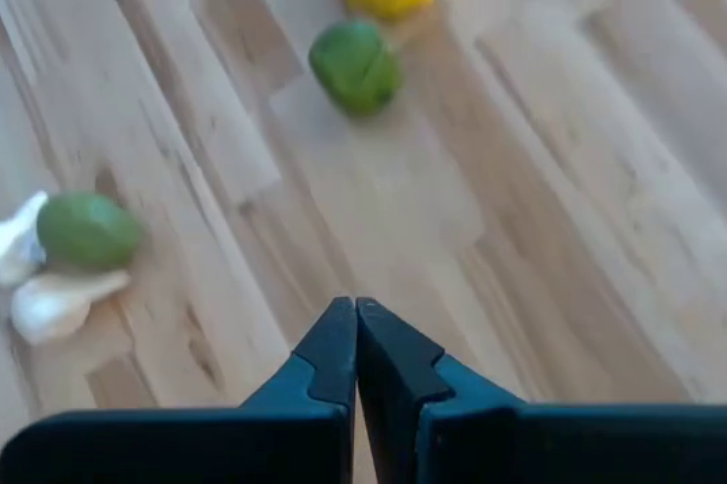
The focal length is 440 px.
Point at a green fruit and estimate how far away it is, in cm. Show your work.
Location: (88, 232)
Edges: (89, 193), (89, 267)
Size in the image = 267 - 193 = 74 px
Actual size ≈ 4.4 cm
Distance = focal length * actual size / size in the image = 440 * 4.4 / 74 = 26.2 cm
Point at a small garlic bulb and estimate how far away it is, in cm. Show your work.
Location: (4, 248)
Edges: (2, 221), (32, 273)
Size in the image = sqrt((32 - 2)^2 + (273 - 221)^2) = 60 px
Actual size ≈ 3.8 cm
Distance = focal length * actual size / size in the image = 440 * 3.8 / 60 = 27.9 cm
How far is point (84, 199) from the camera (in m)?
0.26
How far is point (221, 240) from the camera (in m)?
0.27
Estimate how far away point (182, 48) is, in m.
0.29
